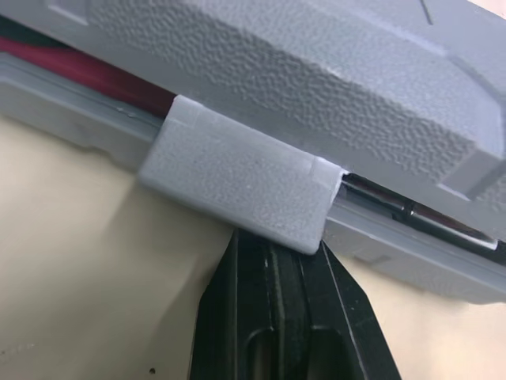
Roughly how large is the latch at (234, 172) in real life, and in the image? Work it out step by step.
True span: about 3.6 cm
Edge pixels: (157, 138), (326, 213)
Span in the image = sqrt((326 - 157)^2 + (213 - 138)^2) = 185 px
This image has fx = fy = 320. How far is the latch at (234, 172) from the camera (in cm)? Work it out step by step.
Distance = focal length * true span / span in the image = 320 * 3.6 / 185 = 6.2 cm
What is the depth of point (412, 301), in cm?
10.6
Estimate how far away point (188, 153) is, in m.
0.060
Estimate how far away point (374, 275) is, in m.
0.105
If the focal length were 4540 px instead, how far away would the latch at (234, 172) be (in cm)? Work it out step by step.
Distance = focal length * true span / span in the image = 4540 * 3.6 / 185 = 88.3 cm
